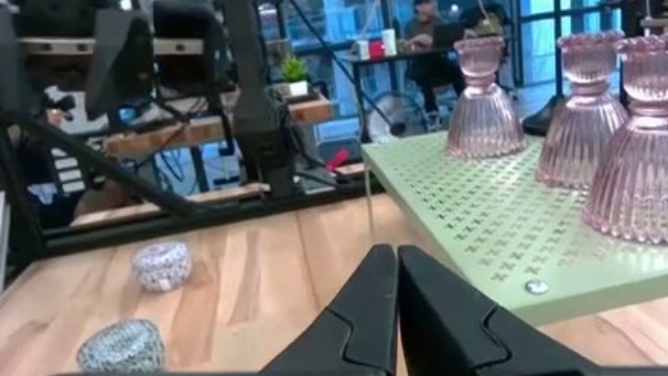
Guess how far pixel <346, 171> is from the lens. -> ~811 millimetres
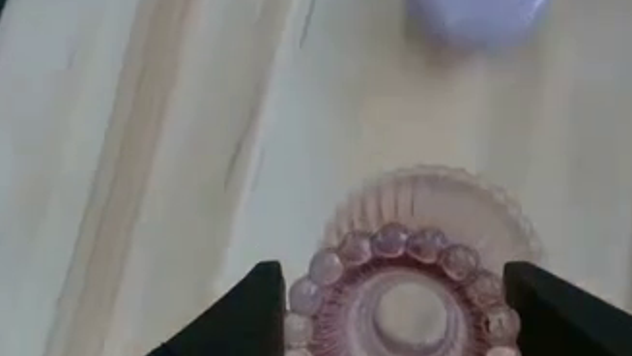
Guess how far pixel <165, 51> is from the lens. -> ~305 millimetres
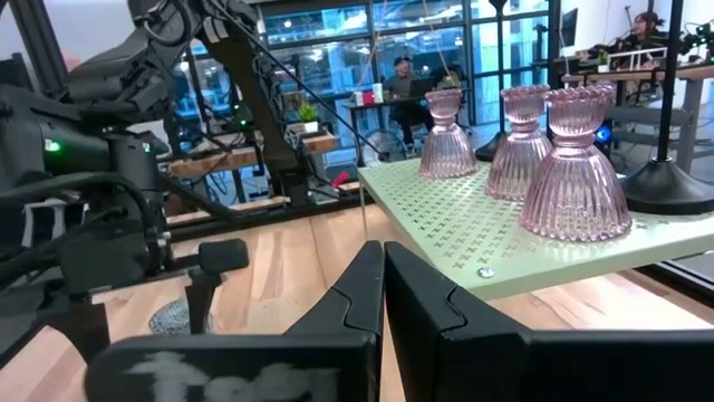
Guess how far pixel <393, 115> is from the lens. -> ~4003 millimetres
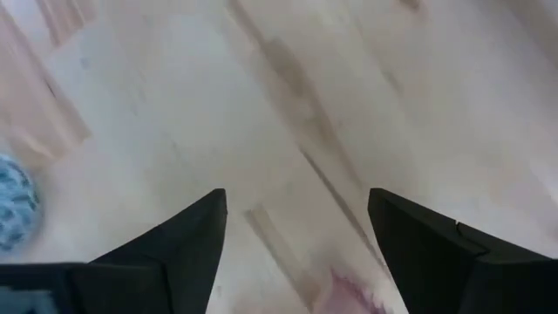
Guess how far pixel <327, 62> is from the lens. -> ~136 millimetres
